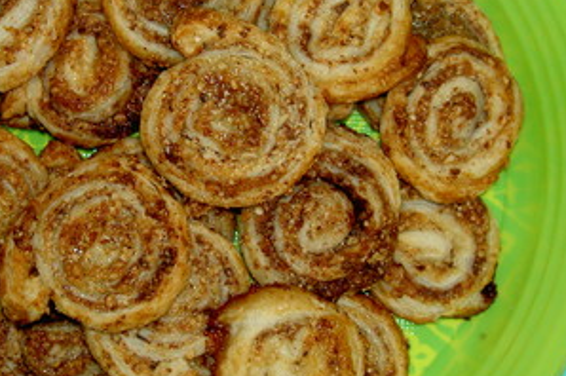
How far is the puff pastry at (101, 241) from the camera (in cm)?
34.6
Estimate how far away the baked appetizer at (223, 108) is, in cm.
34.7
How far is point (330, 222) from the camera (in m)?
0.345
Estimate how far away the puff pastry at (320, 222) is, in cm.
35.3
